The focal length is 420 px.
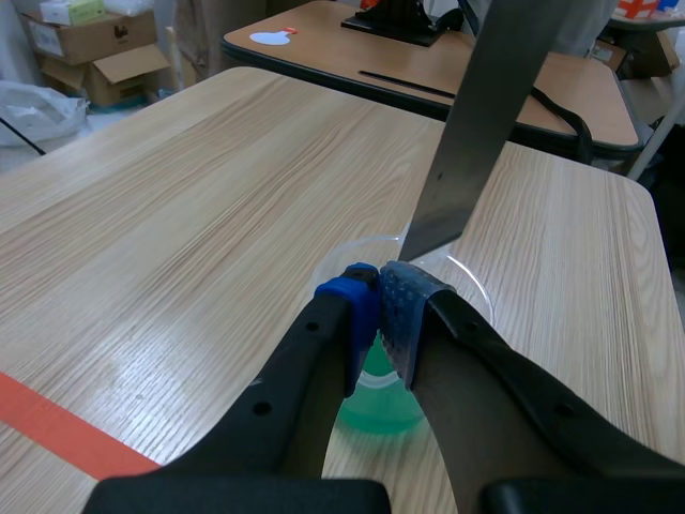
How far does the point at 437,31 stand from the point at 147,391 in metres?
0.908

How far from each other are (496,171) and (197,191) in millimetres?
334

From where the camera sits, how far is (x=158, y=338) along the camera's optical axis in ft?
0.916

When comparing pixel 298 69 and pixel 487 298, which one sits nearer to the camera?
pixel 487 298

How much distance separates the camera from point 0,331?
0.884 feet

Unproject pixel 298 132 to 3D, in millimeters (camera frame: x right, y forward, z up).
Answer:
(-58, 510, 162)

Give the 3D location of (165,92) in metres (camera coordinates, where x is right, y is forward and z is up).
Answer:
(-0.964, 2.232, 0.925)

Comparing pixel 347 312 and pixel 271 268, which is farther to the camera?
pixel 271 268

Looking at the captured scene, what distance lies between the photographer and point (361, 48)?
76.6cm

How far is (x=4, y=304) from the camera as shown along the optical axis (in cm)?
28.5

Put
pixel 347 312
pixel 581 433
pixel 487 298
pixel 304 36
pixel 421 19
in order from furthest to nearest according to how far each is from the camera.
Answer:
pixel 421 19 → pixel 304 36 → pixel 487 298 → pixel 347 312 → pixel 581 433

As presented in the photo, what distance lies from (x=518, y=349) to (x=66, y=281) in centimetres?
33.4

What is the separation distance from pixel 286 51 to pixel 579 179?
1.646 feet

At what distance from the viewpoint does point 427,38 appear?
0.848 m

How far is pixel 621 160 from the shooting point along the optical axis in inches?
22.93

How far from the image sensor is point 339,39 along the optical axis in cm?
79.5

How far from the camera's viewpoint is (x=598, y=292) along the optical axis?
362mm

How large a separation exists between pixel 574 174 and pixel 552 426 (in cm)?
53.3

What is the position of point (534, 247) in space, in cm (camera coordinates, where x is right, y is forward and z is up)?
(17.9, 39.8, 1.7)

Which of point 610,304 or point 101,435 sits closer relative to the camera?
point 101,435

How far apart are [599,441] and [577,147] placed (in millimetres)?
613

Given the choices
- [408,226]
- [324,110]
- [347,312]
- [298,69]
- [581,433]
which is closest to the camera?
[581,433]

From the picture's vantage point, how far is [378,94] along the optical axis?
633 millimetres
